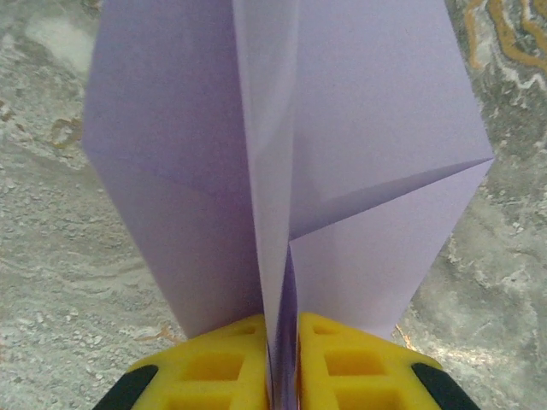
Which is at a greater distance from the camera, the surface at x=362, y=226 or the surface at x=397, y=365?
a) the surface at x=362, y=226 b) the surface at x=397, y=365
Answer: a
How far is the surface at x=474, y=29 from me, looking through this camera?
a) 1.0 inches b) 3.3 inches c) 1.5 inches d) 2.2 inches
Answer: b
Tell me if the surface at x=412, y=262 is beyond 1.8 inches from the camera.
a) Yes b) No
Answer: a
What is the Euclidean distance between the surface at x=362, y=226 and the surface at x=474, y=29?
a) 6.9 inches b) 2.3 inches c) 4.0 inches
Answer: b
Is the surface at x=412, y=158 less than 2 inches out from the lens?
a) No b) Yes
Answer: a
Quick one: depth of the surface at x=419, y=70?
a) 1.6 inches b) 3.4 inches c) 0.8 inches
Answer: b
What's the distance from my viewpoint to the surface at x=343, y=237?
a) 3.8 inches b) 2.4 inches c) 0.9 inches d) 1.5 inches
Answer: a
